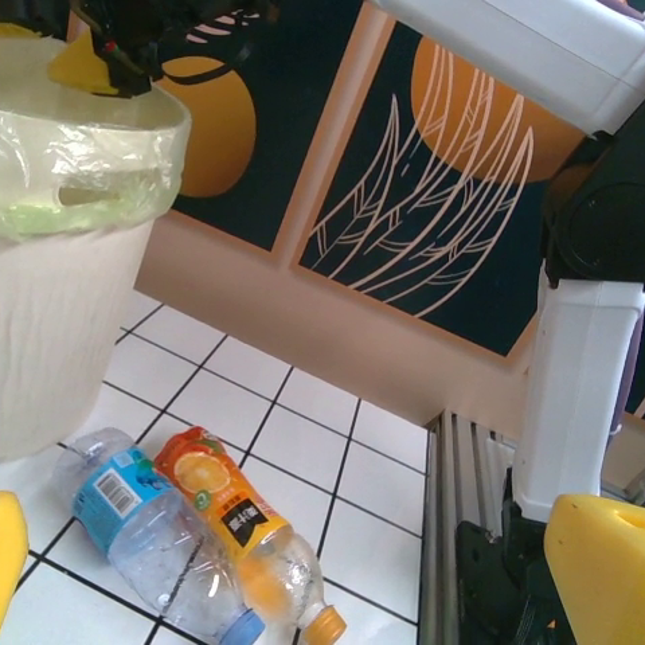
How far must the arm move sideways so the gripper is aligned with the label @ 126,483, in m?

Close to 0.114 meters to the left.

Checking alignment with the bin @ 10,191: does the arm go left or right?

From what I can see, left.

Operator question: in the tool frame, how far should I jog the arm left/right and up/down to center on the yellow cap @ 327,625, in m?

In gripper coordinates, pointing the fingers straight at the yellow cap @ 327,625 calls for a shift of 0.033 meters to the right and 0.288 meters down.

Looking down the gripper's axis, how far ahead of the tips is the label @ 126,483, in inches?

I'd say 9.0 inches.

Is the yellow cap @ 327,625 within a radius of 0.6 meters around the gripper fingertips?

yep

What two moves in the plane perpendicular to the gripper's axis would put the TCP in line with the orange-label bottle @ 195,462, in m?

You'd move 0.073 meters to the left and 0.230 meters down.

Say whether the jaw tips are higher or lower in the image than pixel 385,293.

The jaw tips are lower in the image.

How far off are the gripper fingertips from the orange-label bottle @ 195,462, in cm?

36.9 centimeters in a straight line.

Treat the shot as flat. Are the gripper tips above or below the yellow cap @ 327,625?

In the shot, the gripper tips are above the yellow cap @ 327,625.

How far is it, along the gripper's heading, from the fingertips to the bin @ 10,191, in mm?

It's 228 millimeters.

